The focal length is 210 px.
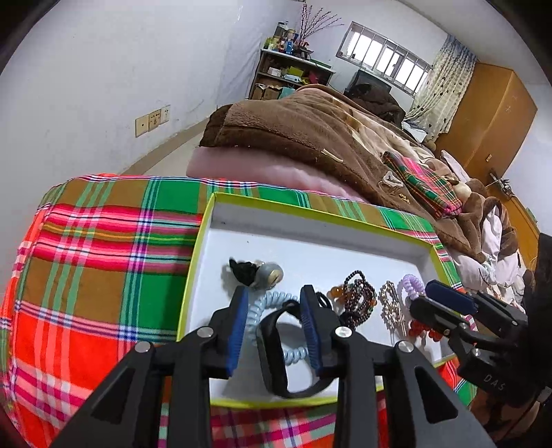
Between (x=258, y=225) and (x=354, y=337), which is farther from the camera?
(x=258, y=225)

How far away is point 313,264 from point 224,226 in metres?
0.09

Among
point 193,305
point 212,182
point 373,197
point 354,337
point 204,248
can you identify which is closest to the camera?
point 354,337

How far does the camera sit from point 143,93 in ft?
2.02

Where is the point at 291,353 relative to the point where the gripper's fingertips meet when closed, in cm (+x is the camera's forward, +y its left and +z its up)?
(-0.2, -1.3, -4.4)

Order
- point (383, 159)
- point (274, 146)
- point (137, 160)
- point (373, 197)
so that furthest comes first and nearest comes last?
point (137, 160) → point (383, 159) → point (373, 197) → point (274, 146)

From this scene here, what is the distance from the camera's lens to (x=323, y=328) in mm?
83

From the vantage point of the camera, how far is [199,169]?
1.064 ft

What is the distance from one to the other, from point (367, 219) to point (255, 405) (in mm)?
252

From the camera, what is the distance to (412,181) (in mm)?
524

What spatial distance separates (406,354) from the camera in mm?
60

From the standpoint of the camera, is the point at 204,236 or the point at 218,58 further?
the point at 218,58

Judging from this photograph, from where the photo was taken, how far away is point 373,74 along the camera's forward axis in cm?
164.3

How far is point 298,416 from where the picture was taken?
4.09 inches

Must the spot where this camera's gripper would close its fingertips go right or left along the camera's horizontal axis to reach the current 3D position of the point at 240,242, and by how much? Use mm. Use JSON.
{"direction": "left", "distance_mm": 27}

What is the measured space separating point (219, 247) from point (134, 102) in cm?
87.8

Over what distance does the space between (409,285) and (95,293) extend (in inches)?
11.46

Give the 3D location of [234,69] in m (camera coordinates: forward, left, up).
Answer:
(1.246, 0.291, 1.298)

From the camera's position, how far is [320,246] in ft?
0.68

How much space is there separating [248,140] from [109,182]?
0.21 meters

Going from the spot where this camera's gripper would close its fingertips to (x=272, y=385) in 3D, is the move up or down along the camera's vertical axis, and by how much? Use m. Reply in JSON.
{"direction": "down", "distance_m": 0.048}

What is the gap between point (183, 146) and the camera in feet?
3.70

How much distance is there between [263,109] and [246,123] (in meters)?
0.06

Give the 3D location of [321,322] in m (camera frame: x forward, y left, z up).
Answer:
(0.087, -0.022, -0.038)

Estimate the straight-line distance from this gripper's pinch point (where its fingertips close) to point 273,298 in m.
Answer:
0.02

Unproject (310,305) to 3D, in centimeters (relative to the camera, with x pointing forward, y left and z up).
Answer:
(9.9, -1.9, -3.3)

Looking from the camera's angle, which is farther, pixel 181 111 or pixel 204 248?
pixel 181 111
